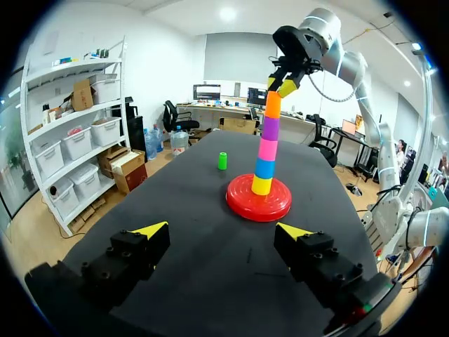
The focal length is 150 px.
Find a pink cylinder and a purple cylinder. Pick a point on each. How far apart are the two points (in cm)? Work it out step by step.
Pink cylinder: pixel (269, 147), depth ~ 30.4 cm
Purple cylinder: pixel (270, 133), depth ~ 29.1 cm
Gap in the image plane ~ 2.8 cm
Depth gap = 30.4 - 29.1 = 1.3 cm
Straight-line distance = sqrt(gap in the image plane**2 + depth gap**2) = sqrt(2.8**2 + 1.3**2) = 3.1 cm
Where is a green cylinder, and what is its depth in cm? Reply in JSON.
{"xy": [223, 156], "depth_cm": 50.1}
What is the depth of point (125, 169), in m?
1.21
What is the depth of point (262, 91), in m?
2.48
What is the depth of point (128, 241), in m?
0.06
